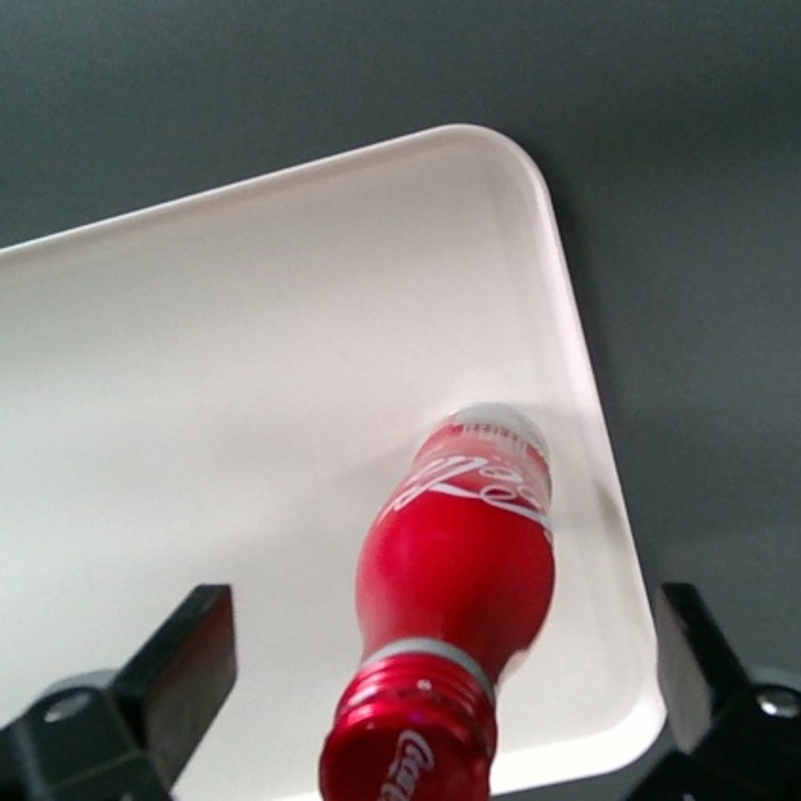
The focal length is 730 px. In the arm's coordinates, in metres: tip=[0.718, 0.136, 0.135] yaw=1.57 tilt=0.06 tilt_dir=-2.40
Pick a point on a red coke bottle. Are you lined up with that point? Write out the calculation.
Red coke bottle: pixel (453, 623)
Where the gripper would land: (438, 598)
Gap right in the picture: about 0.004 m
Gap up in the picture: about 0.001 m
Picture right, in the arm's axes = (cos(yaw), sin(yaw)) = (cos(1.57), sin(1.57)) = (0.001, 1.000)
Picture up, in the arm's axes = (-sin(yaw), cos(yaw)) = (-1.000, 0.001)
Move = gap right * picture right + gap up * picture up = 0.004 * (0.001, 1.000) + 0.001 * (-1.000, 0.001) = (-0.001, 0.004) m
Target = tip + move = (0.718, 0.136) + (-0.001, 0.004) = (0.717, 0.140) m
Distance to move = sqrt((-0.001)^2 + 0.004^2) = 0.004 m
Lined up (within 0.02 m)? 0.004 < 0.02, so yes
